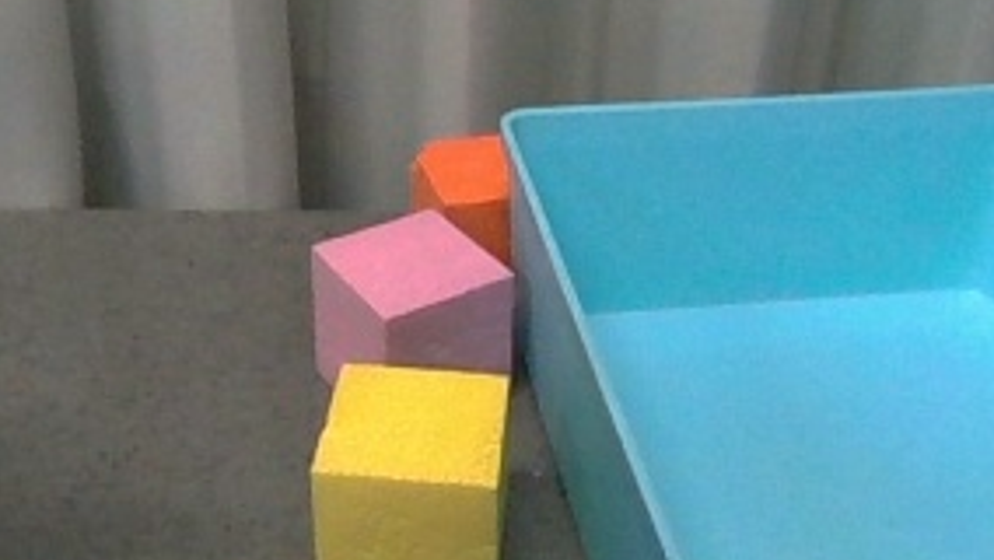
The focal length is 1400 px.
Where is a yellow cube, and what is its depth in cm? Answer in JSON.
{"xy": [411, 453], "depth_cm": 44.1}
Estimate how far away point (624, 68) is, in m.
0.730
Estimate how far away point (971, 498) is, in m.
0.511
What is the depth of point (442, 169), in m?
0.625
